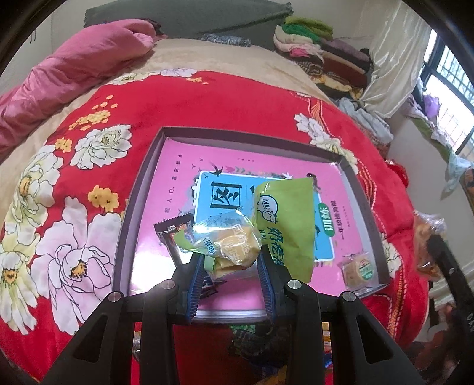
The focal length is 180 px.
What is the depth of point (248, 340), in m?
0.114
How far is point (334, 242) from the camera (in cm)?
20.4
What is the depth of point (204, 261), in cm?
10.5
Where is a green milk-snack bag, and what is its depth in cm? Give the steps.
Pixel: (283, 203)
Opposite edges: (259, 232), (314, 229)
Size in the image = √((314 - 259)² + (232 - 229)²) = 55 px
Physical size ≈ 3.3 cm
Depth = focal length × physical size / size in the image = 180 × 3.3 / 55 = 10.8 cm
